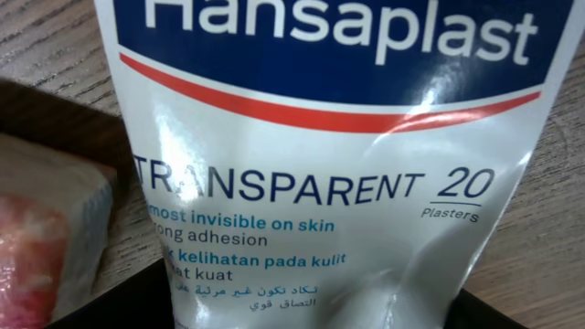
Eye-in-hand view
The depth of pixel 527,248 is 106 millimeters.
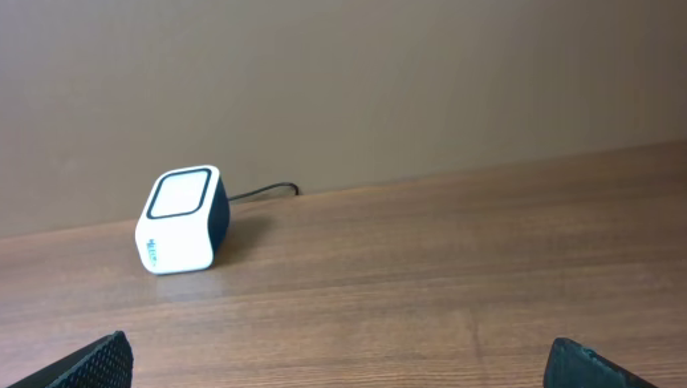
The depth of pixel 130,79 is 589 millimeters.
